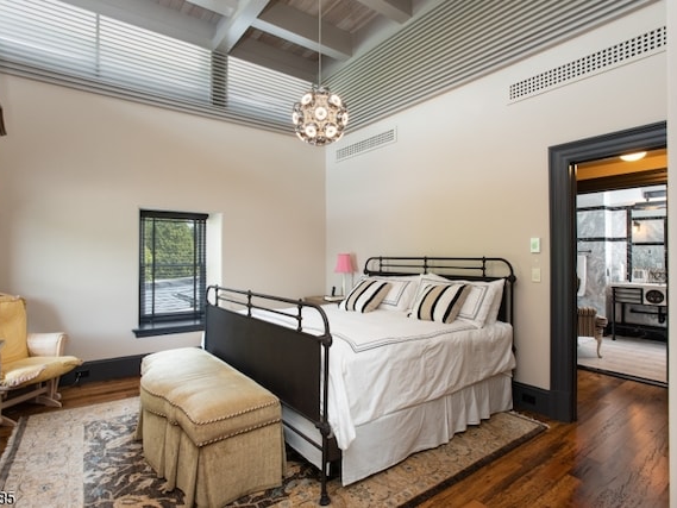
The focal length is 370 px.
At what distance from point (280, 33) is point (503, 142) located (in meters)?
2.75

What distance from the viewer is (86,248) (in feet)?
11.9

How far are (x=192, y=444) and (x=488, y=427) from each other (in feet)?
6.99

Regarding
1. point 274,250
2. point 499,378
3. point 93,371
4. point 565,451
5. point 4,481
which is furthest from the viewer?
point 274,250

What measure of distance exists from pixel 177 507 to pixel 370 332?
145 cm

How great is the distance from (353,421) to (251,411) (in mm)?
559

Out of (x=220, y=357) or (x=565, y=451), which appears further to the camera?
(x=220, y=357)

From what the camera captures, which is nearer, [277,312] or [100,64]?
[277,312]

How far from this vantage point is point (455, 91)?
372 cm

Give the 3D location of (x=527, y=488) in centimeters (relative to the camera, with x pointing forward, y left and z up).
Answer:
(209, -107, -132)

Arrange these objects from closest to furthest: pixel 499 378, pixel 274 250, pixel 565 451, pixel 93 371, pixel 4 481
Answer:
pixel 4 481, pixel 565 451, pixel 499 378, pixel 93 371, pixel 274 250

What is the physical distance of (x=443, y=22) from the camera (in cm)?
372

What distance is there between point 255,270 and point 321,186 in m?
1.63

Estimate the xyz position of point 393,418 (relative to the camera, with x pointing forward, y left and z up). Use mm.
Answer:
(2240, -333, -1002)

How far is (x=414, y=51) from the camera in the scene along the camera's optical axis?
403 centimetres

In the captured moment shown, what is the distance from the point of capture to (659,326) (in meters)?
5.55

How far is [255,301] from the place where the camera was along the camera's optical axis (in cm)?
477

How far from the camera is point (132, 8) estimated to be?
3846 mm

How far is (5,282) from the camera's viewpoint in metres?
3.25

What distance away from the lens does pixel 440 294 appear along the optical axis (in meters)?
3.11

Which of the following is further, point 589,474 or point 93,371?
point 93,371

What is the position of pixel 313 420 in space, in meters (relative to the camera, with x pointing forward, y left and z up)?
(2.02, 0.14, -0.92)

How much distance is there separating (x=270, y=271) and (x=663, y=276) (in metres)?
5.99
